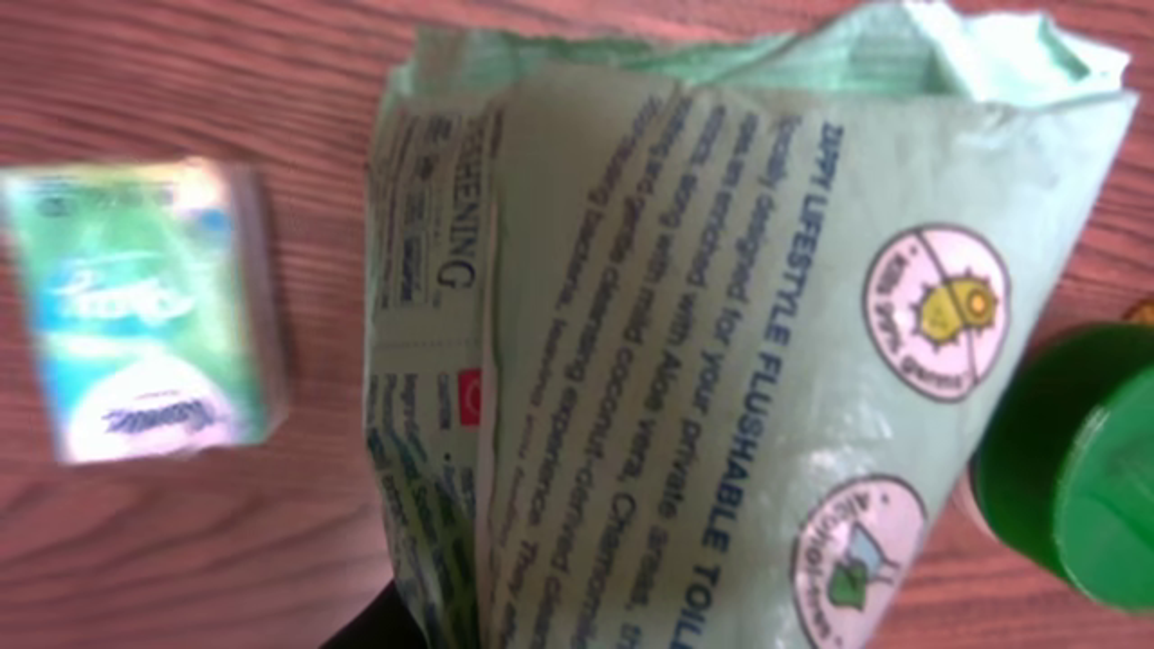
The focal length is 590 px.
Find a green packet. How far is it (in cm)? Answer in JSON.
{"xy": [134, 235], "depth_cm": 13.8}
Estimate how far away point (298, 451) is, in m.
0.183
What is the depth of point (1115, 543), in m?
0.132
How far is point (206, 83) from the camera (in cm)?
15.7
